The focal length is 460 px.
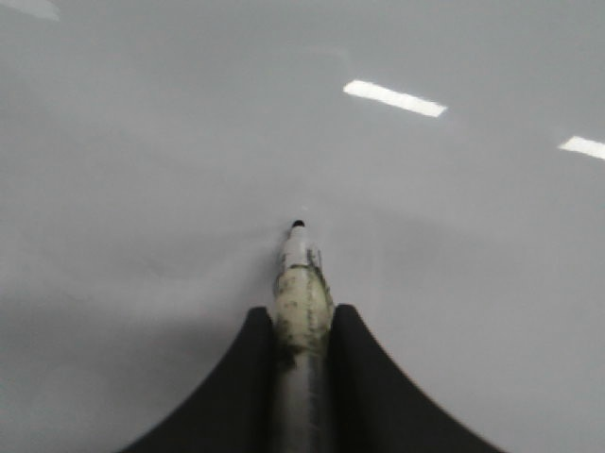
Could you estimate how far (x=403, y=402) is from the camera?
7.4 centimetres

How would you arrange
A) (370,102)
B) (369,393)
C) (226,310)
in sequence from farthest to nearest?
(226,310) > (370,102) > (369,393)

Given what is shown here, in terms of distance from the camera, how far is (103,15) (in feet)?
0.561

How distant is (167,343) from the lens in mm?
209

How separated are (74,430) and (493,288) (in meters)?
0.197

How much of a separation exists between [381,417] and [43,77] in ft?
0.577

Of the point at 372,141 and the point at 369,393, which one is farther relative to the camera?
the point at 372,141

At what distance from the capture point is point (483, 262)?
0.643 ft

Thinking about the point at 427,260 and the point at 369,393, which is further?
the point at 427,260

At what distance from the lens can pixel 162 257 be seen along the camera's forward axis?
0.648 feet

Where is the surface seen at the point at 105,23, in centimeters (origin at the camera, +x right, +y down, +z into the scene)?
(-7.4, -7.1, 17.2)

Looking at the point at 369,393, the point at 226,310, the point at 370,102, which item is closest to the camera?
the point at 369,393

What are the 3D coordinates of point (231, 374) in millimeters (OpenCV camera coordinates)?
(-13, 28, 82)

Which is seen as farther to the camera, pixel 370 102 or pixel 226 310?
pixel 226 310

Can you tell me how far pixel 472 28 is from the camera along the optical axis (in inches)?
6.90

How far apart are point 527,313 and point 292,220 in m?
0.110

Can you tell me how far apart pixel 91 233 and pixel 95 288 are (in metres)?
0.025

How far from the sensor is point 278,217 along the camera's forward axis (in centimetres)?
19.2

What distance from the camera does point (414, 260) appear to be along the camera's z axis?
0.196m

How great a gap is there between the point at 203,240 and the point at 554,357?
0.534 ft

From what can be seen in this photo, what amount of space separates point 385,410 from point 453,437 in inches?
0.43

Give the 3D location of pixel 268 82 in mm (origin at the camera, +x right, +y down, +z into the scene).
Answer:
(-14, -51, 177)

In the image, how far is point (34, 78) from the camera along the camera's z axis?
0.178 metres
